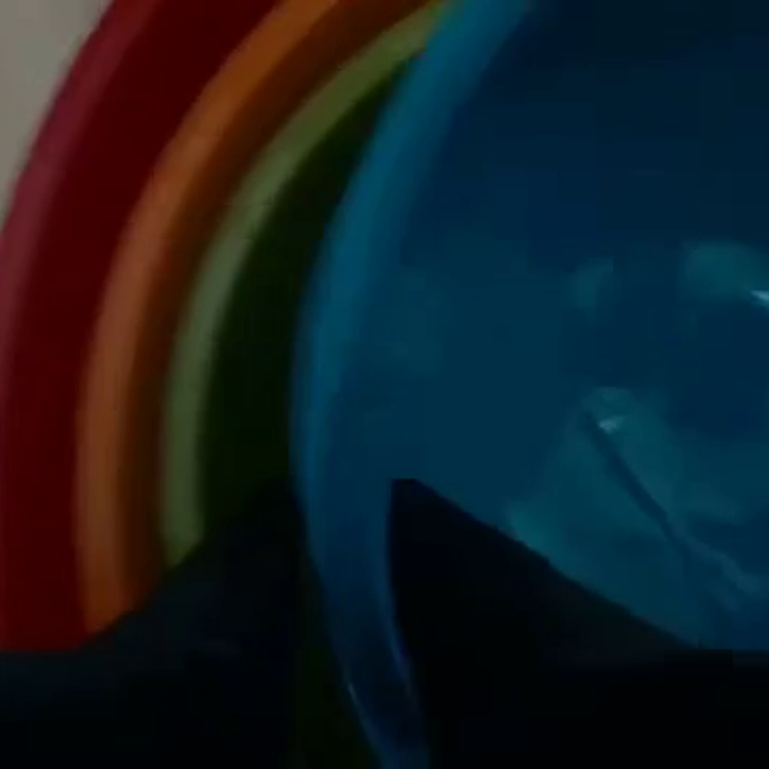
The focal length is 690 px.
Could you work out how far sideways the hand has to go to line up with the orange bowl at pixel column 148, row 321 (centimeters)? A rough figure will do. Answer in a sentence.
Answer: The sideways correction needed to align the end effector with the orange bowl at pixel column 148, row 321 is 3 cm left.
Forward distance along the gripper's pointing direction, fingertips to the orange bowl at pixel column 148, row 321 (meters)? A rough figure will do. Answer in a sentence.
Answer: Depth-wise, along the approach, the orange bowl at pixel column 148, row 321 lies in front of the fingers by 0.01 m.
